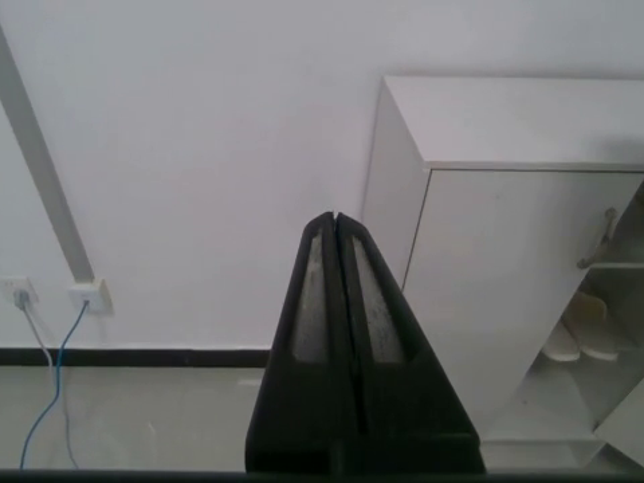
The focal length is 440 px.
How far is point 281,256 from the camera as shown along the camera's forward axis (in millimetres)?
859

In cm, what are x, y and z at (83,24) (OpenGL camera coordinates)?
(-31.9, 29.0, -57.8)

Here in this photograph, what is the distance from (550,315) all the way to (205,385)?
0.757m

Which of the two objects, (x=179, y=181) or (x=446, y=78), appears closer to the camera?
(x=446, y=78)

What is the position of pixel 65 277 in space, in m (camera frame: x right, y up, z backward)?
(-0.515, -0.072, -0.858)

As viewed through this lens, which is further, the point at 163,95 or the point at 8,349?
the point at 8,349

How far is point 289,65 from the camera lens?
0.630m

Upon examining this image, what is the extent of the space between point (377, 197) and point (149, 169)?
0.374 meters

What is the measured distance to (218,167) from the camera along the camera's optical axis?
0.726 metres

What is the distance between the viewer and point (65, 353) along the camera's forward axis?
3.316 ft

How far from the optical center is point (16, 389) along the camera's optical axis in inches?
39.00

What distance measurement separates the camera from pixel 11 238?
793 millimetres

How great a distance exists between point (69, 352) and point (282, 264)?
57.7 centimetres

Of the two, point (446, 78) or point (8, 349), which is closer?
point (446, 78)

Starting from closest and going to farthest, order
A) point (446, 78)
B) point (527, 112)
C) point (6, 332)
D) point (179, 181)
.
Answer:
point (527, 112) < point (446, 78) < point (179, 181) < point (6, 332)

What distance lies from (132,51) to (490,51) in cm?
50.2

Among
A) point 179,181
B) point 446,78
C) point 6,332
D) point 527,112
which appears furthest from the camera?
point 6,332

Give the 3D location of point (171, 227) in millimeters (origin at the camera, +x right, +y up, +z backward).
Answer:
(-276, 25, -797)

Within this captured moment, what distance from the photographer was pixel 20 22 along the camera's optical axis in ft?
1.869

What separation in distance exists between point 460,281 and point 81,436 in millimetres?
874

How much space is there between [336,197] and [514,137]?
0.343 meters

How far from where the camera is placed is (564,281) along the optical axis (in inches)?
22.36

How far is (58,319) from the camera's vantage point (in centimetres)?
94.3
